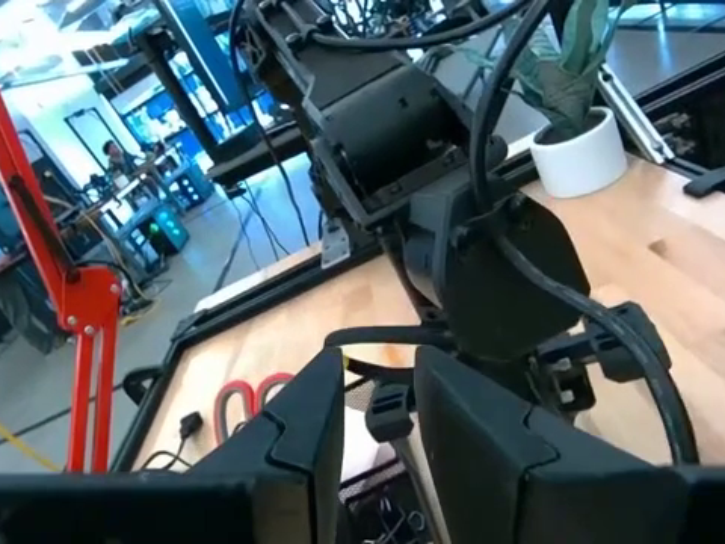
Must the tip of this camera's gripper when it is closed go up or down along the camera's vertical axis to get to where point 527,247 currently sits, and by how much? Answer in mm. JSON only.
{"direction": "up", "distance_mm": 31}

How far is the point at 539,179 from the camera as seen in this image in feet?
2.30

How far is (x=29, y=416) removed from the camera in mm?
3225

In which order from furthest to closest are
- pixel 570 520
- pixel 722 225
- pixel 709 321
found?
pixel 722 225
pixel 709 321
pixel 570 520

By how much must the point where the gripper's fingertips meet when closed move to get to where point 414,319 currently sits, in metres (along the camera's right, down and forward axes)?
(0.056, 0.034, 0.453)

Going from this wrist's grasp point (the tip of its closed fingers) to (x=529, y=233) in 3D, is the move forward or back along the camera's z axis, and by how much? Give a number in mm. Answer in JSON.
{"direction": "forward", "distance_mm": 116}

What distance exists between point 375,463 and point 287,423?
1.035ft

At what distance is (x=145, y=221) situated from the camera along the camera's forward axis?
4.74 m

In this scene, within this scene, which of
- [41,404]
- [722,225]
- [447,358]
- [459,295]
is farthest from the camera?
[41,404]

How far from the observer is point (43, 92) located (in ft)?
15.14

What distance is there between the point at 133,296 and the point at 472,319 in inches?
181.26

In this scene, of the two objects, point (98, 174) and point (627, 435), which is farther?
point (98, 174)

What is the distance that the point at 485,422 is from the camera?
7.1cm

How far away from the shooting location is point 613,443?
335 mm

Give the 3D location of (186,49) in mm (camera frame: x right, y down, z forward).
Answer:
(-440, -556, 1192)

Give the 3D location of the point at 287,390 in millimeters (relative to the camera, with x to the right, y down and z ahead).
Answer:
(-13, 20, 81)

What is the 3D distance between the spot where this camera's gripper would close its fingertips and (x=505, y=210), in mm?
138

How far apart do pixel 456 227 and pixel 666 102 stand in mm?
613

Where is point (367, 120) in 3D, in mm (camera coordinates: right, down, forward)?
(2, -83, 268)

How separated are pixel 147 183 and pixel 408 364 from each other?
5023mm

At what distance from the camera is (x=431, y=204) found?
0.23m

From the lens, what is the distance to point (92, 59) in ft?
15.49

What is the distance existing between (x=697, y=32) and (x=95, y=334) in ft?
13.39

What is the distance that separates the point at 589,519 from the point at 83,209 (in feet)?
17.01

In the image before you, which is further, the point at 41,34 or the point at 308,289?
the point at 41,34

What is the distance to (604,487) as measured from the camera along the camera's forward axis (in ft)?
0.15

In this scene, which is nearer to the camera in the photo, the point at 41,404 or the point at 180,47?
the point at 180,47
